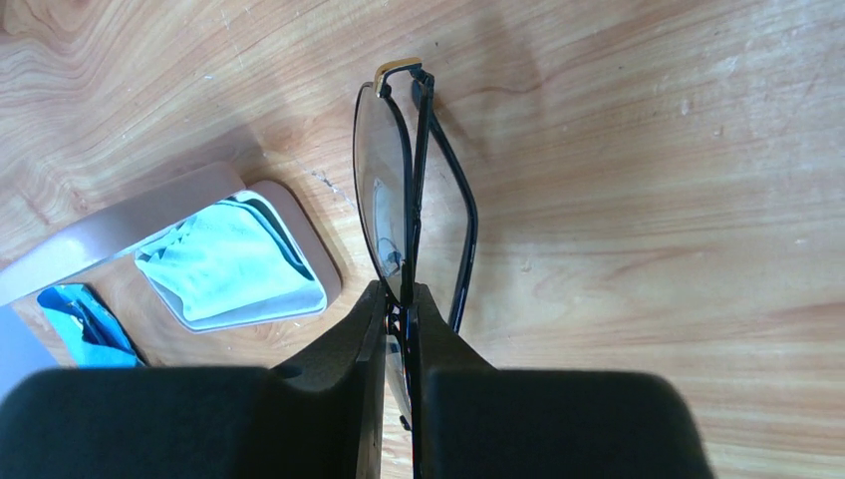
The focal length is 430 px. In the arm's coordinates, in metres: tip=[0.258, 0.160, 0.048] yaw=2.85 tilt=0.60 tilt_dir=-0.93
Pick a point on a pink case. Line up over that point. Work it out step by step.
Pink case: at (107, 235)
Where the gripper would land: (442, 250)
Gap right in the image ≈ -0.083 m
Gap up in the image ≈ 0.023 m
Image right, in the arm's axes = (cos(yaw), sin(yaw)) = (cos(2.85), sin(2.85)) = (-0.958, 0.287)
Image up, in the arm's axes = (-sin(yaw), cos(yaw)) = (-0.287, -0.958)
Move = gap right · image right + gap up · image up = -0.083 · (-0.958, 0.287) + 0.023 · (-0.287, -0.958) = (0.073, -0.046) m
New position = tip + move = (0.258, 0.160) + (0.073, -0.046) = (0.331, 0.114) m
Distance to move = √(0.073² + (-0.046)²) = 0.086 m
Lined up before moving (within 0.02 m)? 0.086 ≥ 0.02, so no
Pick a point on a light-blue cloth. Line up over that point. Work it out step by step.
Light-blue cloth: at (224, 261)
Where the gripper would land: (442, 250)
Gap right in the image ≈ -0.135 m
Gap up in the image ≈ -0.045 m
Image right, in the arm's axes = (cos(yaw), sin(yaw)) = (cos(2.85), sin(2.85)) = (-0.958, 0.287)
Image up, in the arm's axes = (-sin(yaw), cos(yaw)) = (-0.287, -0.958)
Move = gap right · image right + gap up · image up = -0.135 · (-0.958, 0.287) + (-0.045) · (-0.287, -0.958) = (0.142, 0.004) m
New position = tip + move = (0.258, 0.160) + (0.142, 0.004) = (0.400, 0.164) m
Distance to move = √(0.142² + 0.004²) = 0.142 m
Lined up before moving (within 0.02 m)? 0.142 ≥ 0.02, so no
